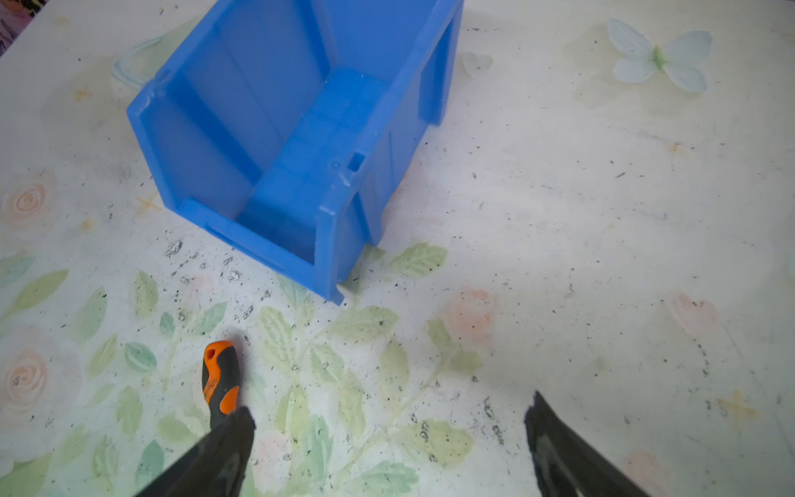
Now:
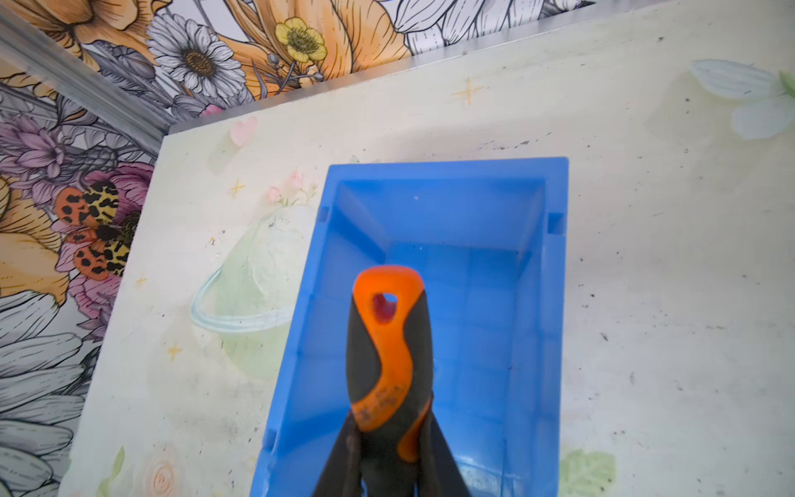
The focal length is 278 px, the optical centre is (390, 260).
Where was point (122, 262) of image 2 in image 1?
[39, 4]
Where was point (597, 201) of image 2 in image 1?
[509, 87]
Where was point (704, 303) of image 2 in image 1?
[547, 171]
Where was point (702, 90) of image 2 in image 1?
[607, 39]
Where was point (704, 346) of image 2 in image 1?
[535, 197]
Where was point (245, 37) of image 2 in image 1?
out of view
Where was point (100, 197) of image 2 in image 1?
out of view
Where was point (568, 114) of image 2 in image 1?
[516, 22]
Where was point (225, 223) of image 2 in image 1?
[180, 0]
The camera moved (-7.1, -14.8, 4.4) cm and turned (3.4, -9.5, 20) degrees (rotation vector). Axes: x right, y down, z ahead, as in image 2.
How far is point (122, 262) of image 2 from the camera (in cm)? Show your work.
Match in image 1: (39, 4)
Lens distortion: small, but non-square pixels can throw off triangulation
Estimated depth ≈ 48.5 cm
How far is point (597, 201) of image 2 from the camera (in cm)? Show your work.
Match in image 1: (509, 87)
Lens distortion: small, but non-square pixels can throw off triangulation
Estimated depth ≈ 24.3 cm
